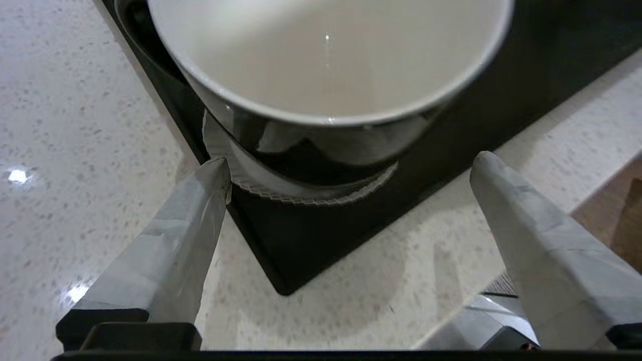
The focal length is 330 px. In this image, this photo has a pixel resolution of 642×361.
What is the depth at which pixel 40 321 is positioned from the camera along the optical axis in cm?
16.1

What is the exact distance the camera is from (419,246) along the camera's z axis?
0.164 m

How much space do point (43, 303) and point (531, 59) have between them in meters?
0.309

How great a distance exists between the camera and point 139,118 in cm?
19.3

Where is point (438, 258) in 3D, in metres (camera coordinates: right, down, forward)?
(0.059, 0.037, 0.162)

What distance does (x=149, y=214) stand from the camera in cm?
17.6

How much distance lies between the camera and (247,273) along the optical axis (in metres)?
0.166

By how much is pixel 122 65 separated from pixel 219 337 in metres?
0.176

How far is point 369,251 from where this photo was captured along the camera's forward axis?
0.165 m

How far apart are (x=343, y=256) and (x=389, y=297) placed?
0.030 meters

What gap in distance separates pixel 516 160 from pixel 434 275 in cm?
8.3

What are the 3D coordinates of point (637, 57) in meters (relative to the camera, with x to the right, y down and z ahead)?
(0.200, -0.080, 0.203)

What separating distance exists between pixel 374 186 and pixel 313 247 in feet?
0.146

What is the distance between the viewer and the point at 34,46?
21.1cm

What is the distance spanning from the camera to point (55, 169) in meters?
0.186

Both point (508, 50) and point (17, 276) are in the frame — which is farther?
point (508, 50)

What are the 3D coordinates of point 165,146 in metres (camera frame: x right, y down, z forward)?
(-0.089, -0.023, 0.188)

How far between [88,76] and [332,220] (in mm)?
180

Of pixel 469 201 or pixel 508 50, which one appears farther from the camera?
pixel 508 50

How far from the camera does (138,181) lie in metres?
0.182
